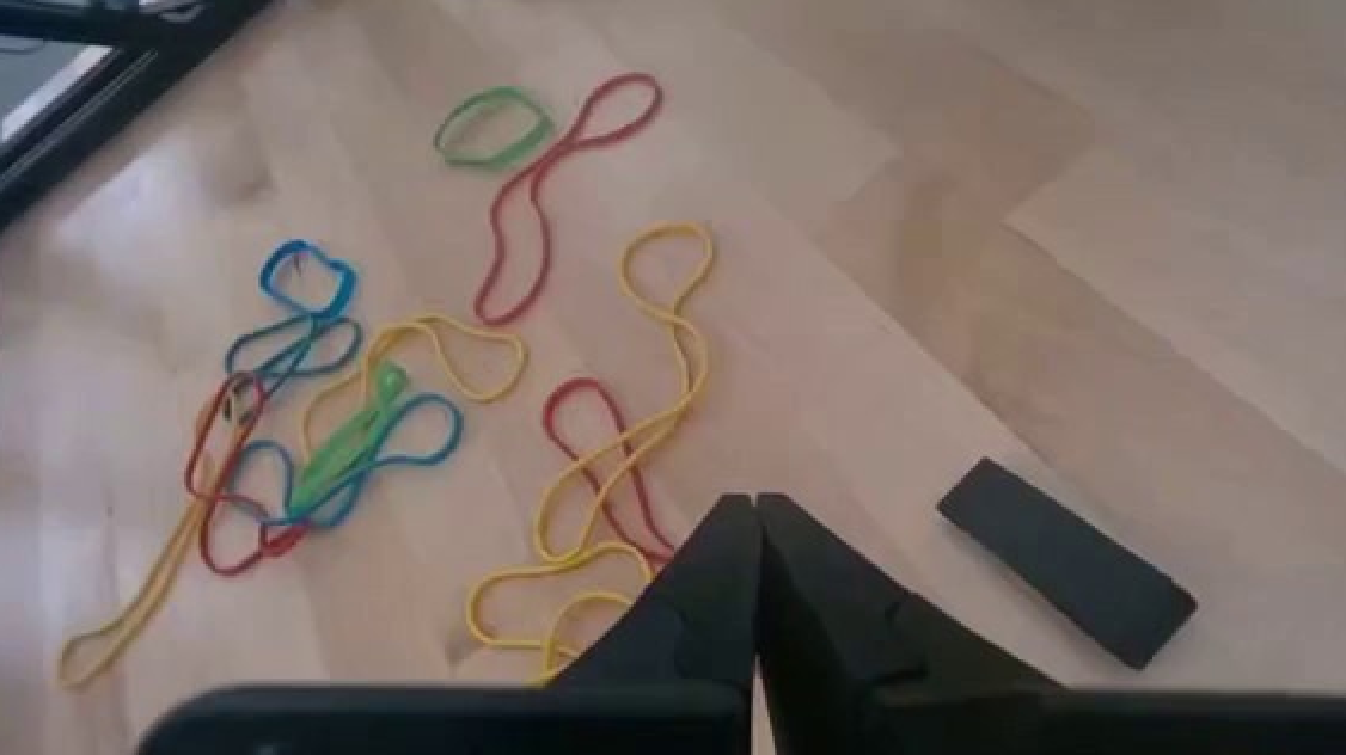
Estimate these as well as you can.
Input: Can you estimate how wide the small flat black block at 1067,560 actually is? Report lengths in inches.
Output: 0.8 inches or so.
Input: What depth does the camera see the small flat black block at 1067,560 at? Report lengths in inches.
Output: It's about 7.4 inches away.
